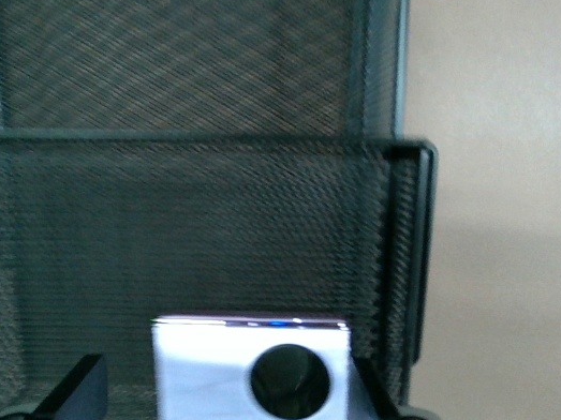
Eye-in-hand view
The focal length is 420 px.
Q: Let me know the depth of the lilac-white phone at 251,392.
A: Somewhere near 0.158 m.
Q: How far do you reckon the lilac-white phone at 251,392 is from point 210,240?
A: My estimate is 0.143 m.
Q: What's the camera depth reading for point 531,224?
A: Somewhere near 0.291 m.
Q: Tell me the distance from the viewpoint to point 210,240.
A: About 0.287 m from the camera.
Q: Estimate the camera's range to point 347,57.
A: I'd say 0.271 m.
